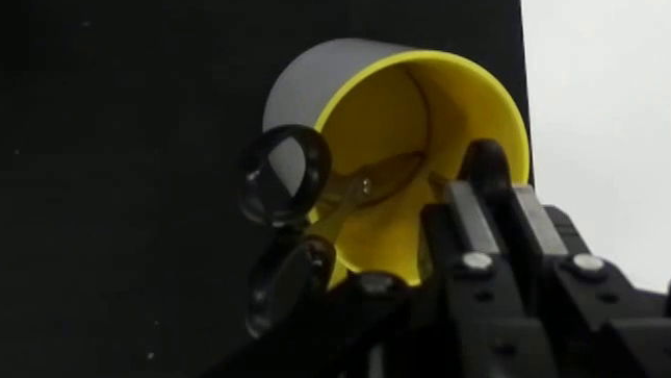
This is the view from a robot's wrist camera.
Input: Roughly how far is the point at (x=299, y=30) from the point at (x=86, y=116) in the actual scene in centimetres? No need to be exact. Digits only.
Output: 10
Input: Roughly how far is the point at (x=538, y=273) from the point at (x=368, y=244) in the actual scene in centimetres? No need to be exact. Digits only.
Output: 15
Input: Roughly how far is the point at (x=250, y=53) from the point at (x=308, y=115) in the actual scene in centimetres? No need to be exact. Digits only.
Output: 8
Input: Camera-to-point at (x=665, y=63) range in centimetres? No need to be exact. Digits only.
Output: 36
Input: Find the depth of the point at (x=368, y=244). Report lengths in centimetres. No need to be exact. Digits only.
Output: 28
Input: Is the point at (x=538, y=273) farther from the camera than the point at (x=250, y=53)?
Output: No
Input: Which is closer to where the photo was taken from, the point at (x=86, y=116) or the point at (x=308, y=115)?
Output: point at (x=308, y=115)
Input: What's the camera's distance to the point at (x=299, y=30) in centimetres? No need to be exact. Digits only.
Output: 32
